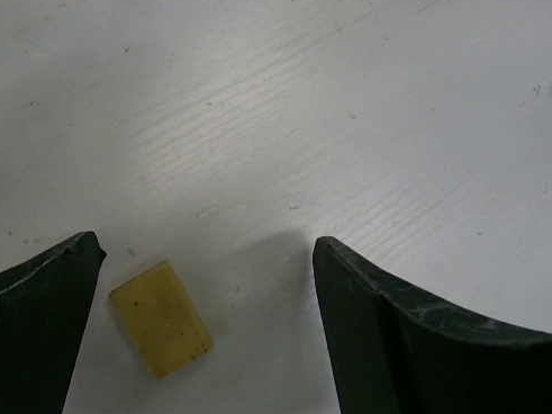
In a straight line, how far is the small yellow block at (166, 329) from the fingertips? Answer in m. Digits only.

0.031

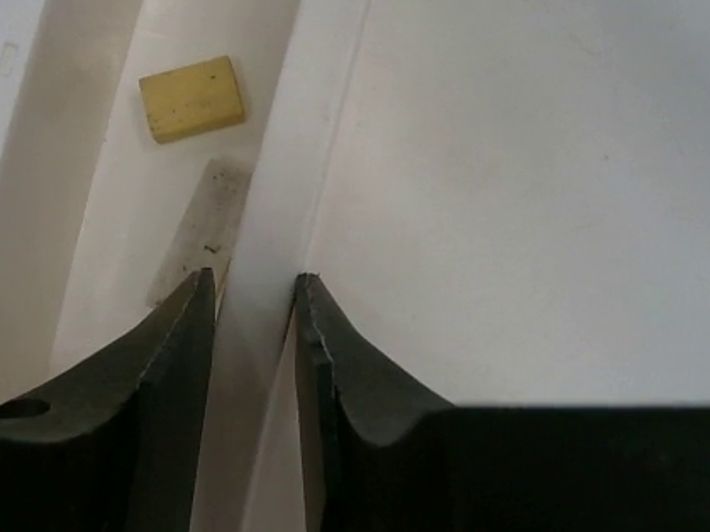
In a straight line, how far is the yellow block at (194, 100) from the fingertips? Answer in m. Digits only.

0.099

